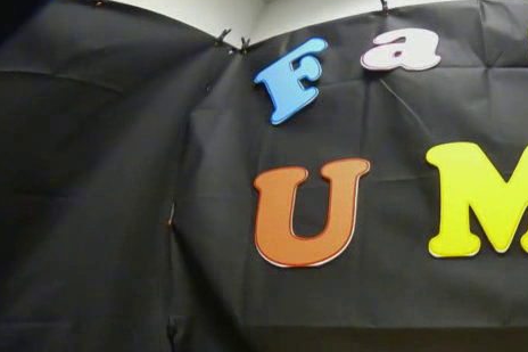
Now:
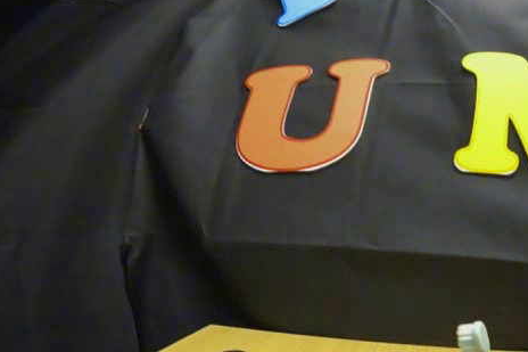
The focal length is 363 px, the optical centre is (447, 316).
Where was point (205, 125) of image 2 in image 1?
[225, 225]
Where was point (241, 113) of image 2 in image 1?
[255, 214]
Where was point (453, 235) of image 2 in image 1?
[433, 309]
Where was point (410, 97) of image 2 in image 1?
[388, 192]
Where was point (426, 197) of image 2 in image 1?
[409, 281]
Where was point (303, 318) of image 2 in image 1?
out of view
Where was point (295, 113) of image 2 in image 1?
[299, 213]
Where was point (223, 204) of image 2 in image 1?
[251, 294]
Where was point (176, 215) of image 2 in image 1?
[211, 301]
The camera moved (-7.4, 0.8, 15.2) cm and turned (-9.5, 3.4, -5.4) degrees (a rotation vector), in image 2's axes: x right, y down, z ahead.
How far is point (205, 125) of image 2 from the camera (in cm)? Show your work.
Same point in image 1: (225, 225)
Lens distortion: too large to triangulate
Estimated depth ≈ 50.3 cm
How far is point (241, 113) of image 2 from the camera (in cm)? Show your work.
Same point in image 1: (255, 214)
Lens distortion: too large to triangulate
Estimated depth ≈ 51.9 cm
